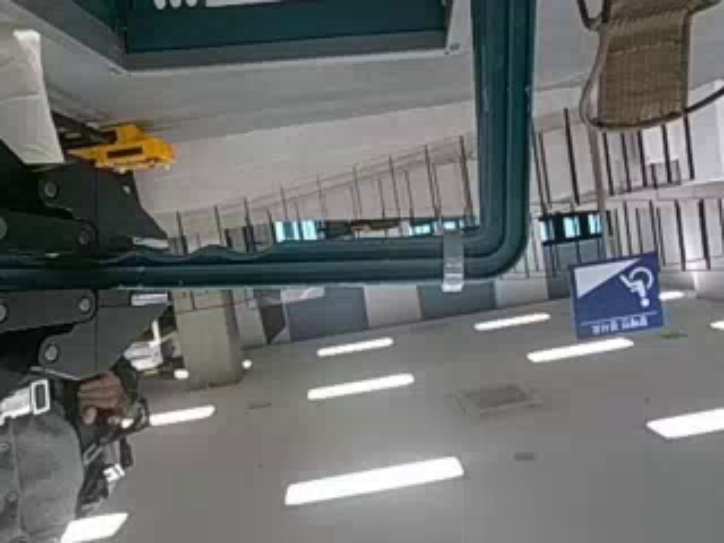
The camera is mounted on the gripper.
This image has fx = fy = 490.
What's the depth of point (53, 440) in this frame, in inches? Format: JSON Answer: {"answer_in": 39.0}
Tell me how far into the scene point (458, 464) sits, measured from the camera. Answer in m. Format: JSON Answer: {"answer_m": 3.377}
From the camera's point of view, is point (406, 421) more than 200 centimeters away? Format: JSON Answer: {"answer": true}
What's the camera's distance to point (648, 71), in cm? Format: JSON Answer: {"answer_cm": 171.8}
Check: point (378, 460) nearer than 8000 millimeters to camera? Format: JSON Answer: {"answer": true}
